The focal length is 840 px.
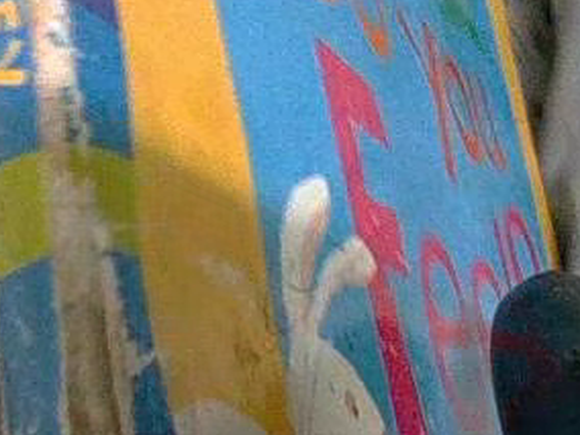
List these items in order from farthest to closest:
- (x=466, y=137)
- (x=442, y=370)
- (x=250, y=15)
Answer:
(x=466, y=137) → (x=442, y=370) → (x=250, y=15)

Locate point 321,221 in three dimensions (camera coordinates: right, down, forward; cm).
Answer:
(0.4, 0.1, 9.3)

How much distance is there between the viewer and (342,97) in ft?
0.346

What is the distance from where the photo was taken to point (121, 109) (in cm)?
6.6

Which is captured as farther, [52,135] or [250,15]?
[250,15]

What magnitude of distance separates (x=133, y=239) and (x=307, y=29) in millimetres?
48

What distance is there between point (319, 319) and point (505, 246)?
8.7 centimetres

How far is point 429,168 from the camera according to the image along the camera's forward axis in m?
0.132

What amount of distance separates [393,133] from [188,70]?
5.0 centimetres

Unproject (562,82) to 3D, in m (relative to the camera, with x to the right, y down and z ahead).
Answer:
(0.062, -0.030, 0.190)

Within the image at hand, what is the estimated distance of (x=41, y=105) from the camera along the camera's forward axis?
0.062m

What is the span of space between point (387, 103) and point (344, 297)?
1.50 inches

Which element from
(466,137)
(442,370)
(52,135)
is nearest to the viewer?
(52,135)

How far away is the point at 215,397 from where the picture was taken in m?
0.066

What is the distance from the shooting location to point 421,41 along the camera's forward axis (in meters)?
0.149

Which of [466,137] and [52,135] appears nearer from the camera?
[52,135]

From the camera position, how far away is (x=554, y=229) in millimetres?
187

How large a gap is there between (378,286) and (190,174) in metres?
0.038

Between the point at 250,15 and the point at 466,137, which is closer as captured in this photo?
the point at 250,15

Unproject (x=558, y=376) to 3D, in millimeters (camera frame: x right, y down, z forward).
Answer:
(25, 15, 77)

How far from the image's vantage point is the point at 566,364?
0.077m

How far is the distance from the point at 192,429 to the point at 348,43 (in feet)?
0.215

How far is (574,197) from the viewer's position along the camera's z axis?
18.4cm
